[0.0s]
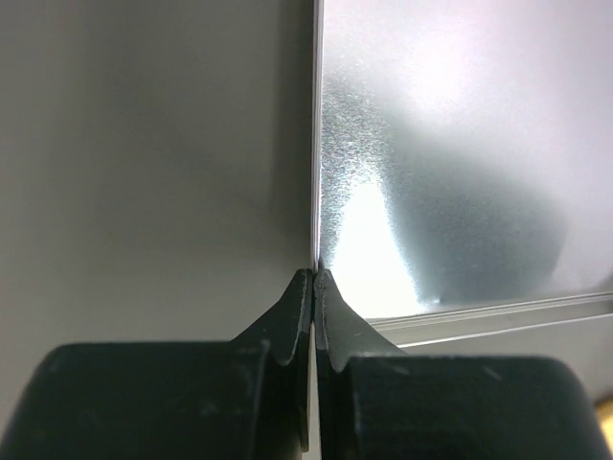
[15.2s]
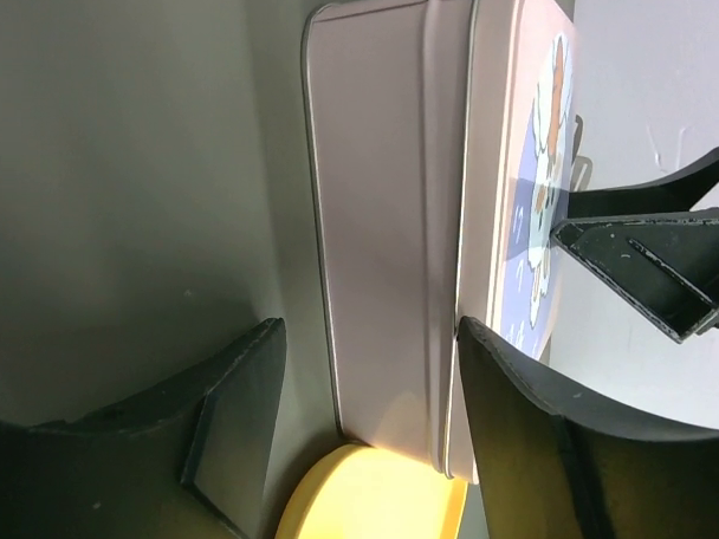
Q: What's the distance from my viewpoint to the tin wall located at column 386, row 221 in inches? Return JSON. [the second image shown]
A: {"result_in": 5.8}
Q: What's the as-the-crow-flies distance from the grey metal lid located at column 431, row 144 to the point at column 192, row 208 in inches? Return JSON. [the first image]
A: {"result_in": 4.1}
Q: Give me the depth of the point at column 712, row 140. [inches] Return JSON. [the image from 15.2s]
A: {"result_in": 22.2}
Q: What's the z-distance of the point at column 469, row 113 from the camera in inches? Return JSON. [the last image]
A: {"result_in": 4.8}
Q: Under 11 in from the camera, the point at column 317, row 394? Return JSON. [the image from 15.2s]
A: {"result": true}
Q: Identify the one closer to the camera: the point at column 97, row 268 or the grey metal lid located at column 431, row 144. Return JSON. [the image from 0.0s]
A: {"result": "point at column 97, row 268"}
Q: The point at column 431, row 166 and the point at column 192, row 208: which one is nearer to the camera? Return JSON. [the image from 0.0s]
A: {"result": "point at column 192, row 208"}
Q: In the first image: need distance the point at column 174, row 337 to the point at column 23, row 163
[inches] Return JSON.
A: {"result_in": 3.4}
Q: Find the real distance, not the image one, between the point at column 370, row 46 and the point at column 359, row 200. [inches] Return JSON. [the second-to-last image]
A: {"result_in": 2.4}
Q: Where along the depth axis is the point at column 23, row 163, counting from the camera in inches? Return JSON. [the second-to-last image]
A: {"result_in": 4.7}
